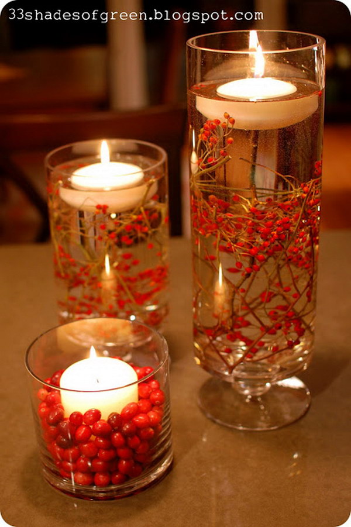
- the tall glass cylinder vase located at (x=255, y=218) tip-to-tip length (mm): 280
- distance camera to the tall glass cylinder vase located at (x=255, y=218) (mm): 776
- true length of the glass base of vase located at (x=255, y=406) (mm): 85
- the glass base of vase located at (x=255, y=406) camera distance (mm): 872
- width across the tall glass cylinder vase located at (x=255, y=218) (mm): 86
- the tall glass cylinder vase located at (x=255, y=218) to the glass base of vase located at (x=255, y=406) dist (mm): 171
